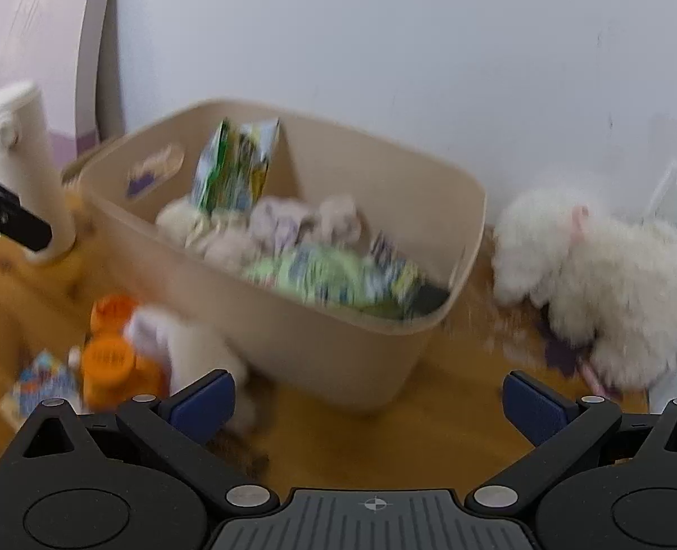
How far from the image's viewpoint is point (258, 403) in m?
0.223

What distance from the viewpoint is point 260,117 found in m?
0.291

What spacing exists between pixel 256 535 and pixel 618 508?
0.063 metres

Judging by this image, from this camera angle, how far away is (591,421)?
6.9cm

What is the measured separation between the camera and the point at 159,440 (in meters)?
0.070

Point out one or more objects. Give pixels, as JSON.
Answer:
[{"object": "silver-green snack bag", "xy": [235, 168]}, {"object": "fluffy white toy", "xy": [603, 269]}, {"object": "pale plush", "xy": [289, 226]}, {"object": "green packet", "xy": [326, 277]}, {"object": "white flask", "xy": [23, 153]}, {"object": "small white plush", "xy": [192, 342]}]

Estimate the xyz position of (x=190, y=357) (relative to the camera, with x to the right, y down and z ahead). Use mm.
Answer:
(-88, 48, 196)

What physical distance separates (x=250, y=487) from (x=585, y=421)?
8.0cm

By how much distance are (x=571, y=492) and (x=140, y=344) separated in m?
0.216

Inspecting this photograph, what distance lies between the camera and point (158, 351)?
0.636ft

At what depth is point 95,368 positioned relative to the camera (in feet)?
0.536

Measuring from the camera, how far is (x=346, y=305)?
7.93 inches

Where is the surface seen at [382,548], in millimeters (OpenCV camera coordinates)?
(6, 43, 44)

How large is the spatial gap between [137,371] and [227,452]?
0.073 metres

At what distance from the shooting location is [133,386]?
0.171 m
